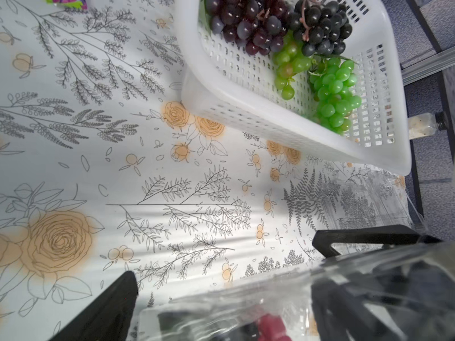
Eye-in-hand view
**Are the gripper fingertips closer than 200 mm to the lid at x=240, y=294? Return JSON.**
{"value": true}

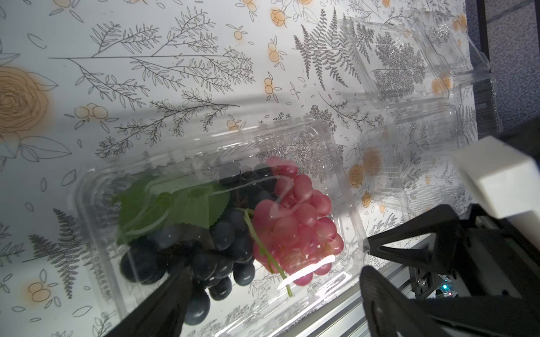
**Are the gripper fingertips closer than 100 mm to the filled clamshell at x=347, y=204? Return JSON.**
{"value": false}

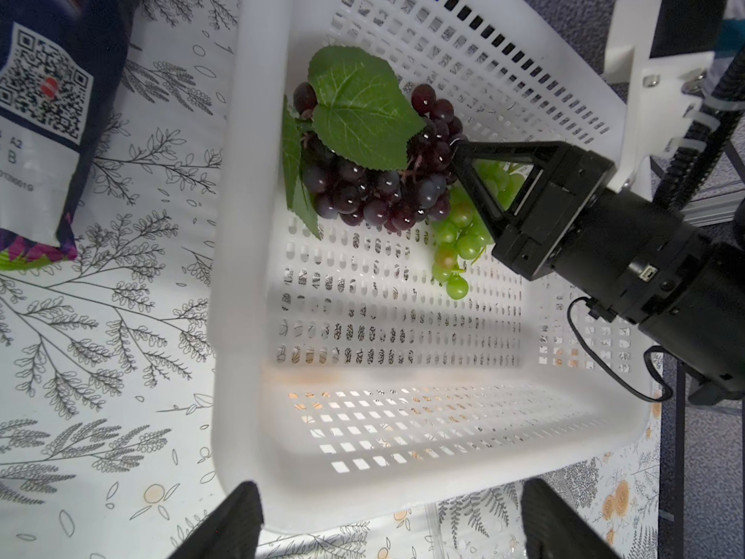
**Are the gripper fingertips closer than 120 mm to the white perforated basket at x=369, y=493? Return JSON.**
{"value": true}

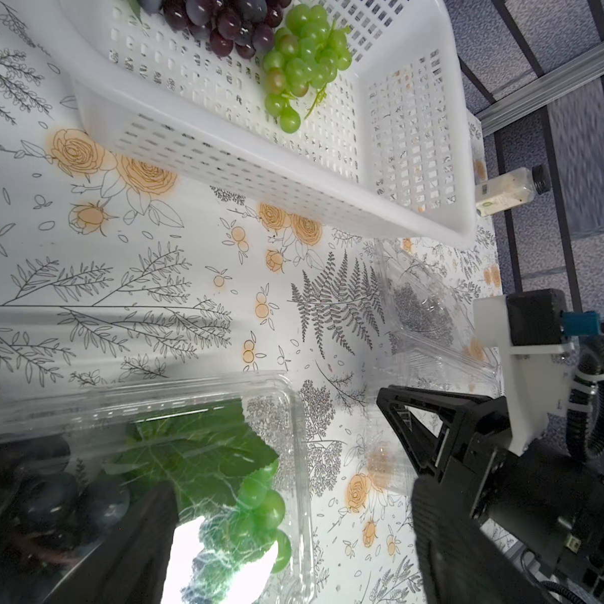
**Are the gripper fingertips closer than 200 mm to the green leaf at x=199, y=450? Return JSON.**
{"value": true}

